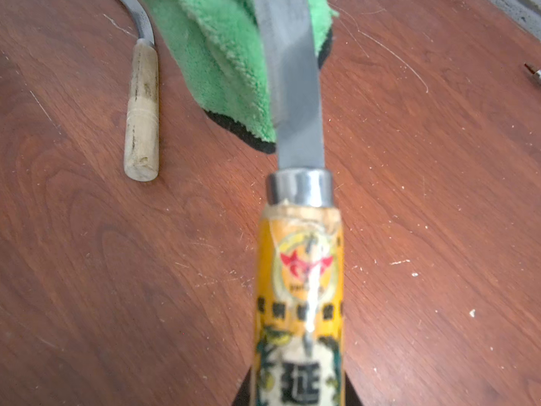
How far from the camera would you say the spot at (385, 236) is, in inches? Approx. 8.6 in.
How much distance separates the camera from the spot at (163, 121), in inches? Approx. 9.9 in.
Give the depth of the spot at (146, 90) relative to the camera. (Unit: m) Approx. 0.238 m.
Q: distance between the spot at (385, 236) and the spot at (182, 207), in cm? Approx. 17.4 cm.
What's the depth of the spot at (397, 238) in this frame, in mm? Approx. 219 mm.
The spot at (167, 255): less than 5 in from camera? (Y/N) N.
